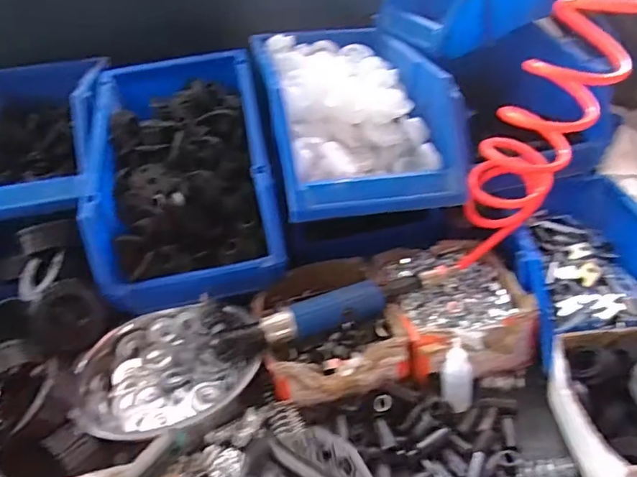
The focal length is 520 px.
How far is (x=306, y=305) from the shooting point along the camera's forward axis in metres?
0.52

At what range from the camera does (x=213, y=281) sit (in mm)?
556

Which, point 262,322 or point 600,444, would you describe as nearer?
point 600,444

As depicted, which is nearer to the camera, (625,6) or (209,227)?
(625,6)

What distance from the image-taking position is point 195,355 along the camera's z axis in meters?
0.55

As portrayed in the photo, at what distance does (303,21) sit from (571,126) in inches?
52.41

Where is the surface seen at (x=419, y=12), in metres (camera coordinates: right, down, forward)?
(0.137, -0.306, 0.707)

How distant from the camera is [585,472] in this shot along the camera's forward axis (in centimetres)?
41.9

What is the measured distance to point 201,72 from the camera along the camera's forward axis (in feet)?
2.43

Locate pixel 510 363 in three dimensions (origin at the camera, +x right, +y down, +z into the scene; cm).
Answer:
(19.5, 12.7, 52.8)

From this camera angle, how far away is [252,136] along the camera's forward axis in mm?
601

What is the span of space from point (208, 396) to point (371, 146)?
1.128 ft

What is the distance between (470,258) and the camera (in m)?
0.60

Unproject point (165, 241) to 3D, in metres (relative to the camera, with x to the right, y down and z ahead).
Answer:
(-0.171, 0.004, 0.583)

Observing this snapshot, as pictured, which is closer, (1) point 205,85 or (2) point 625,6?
(2) point 625,6

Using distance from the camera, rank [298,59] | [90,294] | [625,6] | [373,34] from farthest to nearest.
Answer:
1. [373,34]
2. [298,59]
3. [90,294]
4. [625,6]

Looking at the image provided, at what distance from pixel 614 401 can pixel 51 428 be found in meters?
0.47

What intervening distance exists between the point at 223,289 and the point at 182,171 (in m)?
0.15

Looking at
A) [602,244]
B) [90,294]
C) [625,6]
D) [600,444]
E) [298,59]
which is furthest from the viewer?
[298,59]

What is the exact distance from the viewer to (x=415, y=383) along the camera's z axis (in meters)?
0.52

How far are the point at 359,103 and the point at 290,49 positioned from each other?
168 mm

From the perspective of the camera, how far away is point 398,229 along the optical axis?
0.68m

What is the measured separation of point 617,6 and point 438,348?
0.35 meters
